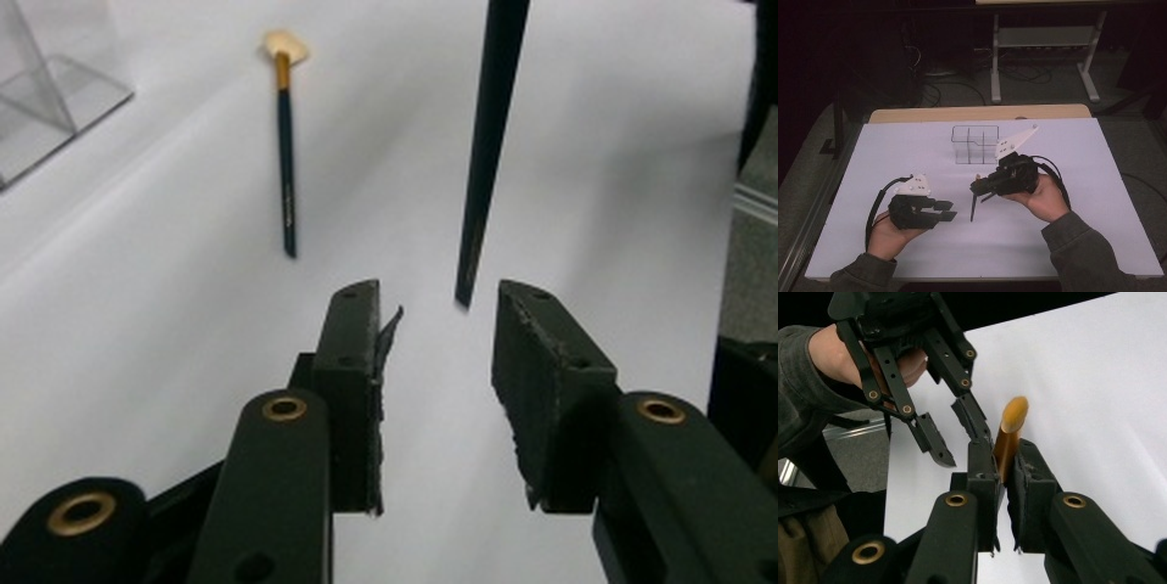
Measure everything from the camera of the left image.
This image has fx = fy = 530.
- depth of the surface at (562, 509)
Report lengths in meters.
= 0.080
- depth of the surface at (448, 332)
Report lengths in meters.
= 0.226
- depth of the surface at (382, 161)
Report lengths in meters.
= 0.275
- depth of the surface at (268, 543)
Report lengths in meters.
= 0.051
- depth of the surface at (33, 152)
Report lengths in meters.
= 0.244
- depth of the surface at (205, 154)
Report lengths in meters.
= 0.264
- Could you check if the surface at (545, 120) is closer to the camera than 0.4 m?
= yes
